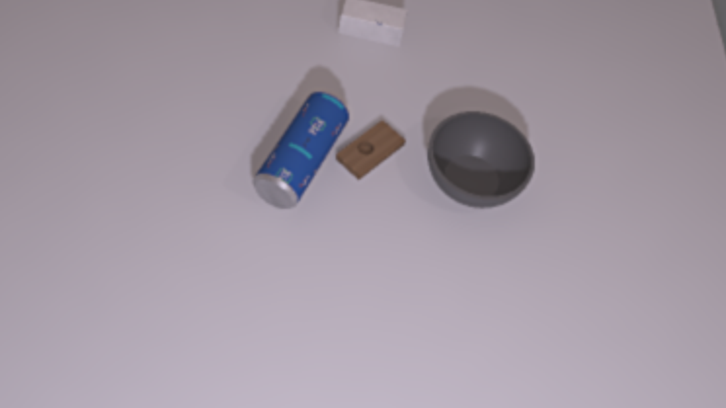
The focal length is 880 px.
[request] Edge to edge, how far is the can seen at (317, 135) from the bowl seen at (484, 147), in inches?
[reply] roughly 4 inches
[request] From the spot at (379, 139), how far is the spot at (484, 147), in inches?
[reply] roughly 5 inches
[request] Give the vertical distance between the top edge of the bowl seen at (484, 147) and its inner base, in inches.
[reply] roughly 2 inches
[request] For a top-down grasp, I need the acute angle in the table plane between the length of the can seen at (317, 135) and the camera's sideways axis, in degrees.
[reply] roughly 65°
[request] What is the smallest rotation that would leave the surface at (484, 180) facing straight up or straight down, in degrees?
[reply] roughly 0°
